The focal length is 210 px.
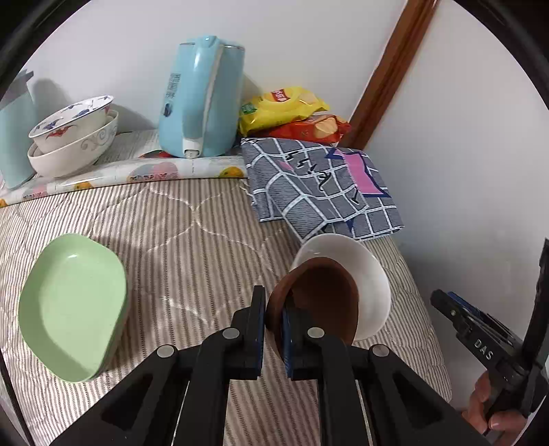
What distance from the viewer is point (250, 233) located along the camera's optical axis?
0.901 ft

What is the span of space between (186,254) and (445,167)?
51.2 centimetres

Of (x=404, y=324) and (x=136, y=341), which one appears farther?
(x=404, y=324)

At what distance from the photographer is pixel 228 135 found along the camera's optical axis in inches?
12.58

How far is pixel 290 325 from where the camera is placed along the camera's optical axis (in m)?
0.081

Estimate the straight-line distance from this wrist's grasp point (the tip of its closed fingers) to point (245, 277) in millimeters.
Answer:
111

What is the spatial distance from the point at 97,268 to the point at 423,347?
0.460 meters

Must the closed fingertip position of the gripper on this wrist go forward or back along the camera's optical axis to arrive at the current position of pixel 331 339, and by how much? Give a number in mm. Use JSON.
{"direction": "back", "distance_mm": 61}

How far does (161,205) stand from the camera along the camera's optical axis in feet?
0.845

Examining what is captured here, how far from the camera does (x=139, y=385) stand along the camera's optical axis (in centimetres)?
4.4

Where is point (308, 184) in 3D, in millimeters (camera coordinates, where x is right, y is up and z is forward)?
(55, 78, 298)

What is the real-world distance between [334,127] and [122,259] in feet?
1.248

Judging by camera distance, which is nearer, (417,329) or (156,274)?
(156,274)

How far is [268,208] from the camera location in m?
0.282

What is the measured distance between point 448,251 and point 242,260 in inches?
16.86

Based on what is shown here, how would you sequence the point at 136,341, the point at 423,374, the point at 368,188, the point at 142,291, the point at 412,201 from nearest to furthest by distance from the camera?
the point at 136,341, the point at 142,291, the point at 423,374, the point at 368,188, the point at 412,201

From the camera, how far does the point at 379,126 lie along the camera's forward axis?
470 millimetres

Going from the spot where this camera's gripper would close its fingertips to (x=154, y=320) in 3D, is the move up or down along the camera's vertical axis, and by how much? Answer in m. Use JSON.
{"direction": "down", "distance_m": 0.048}

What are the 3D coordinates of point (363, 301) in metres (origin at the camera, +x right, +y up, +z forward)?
(0.108, -0.074, 0.224)

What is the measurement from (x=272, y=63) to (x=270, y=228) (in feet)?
1.194

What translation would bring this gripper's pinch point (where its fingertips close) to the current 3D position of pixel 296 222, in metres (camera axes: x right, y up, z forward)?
(0.030, 0.053, 0.112)

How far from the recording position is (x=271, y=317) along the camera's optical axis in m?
0.098

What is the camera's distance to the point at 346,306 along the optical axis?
12.6cm

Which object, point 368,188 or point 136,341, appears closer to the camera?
point 136,341

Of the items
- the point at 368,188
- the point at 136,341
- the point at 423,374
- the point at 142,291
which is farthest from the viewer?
the point at 368,188

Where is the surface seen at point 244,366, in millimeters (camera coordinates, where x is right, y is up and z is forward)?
(-9, -43, 61)

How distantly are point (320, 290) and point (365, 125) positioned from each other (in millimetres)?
553
